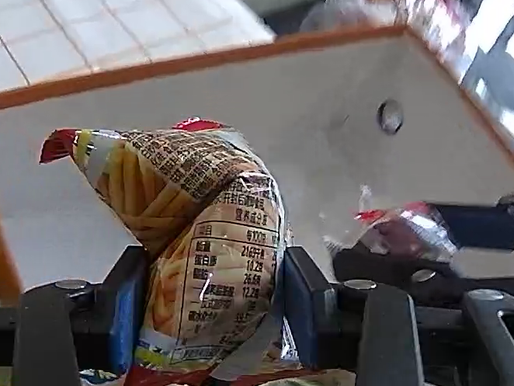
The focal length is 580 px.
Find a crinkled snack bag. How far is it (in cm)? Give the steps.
Location: (189, 188)
Edge pixels: (148, 131), (214, 377)
Size in pixels = √((214 - 148)² + (377 - 131)²) = 255 px
Physical size ≈ 6.0 cm
Depth = focal length × physical size / size in pixels = 580 × 6.0 / 255 = 13.6 cm
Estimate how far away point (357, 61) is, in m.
0.383
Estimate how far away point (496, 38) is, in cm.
178.0
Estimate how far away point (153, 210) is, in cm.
13.2
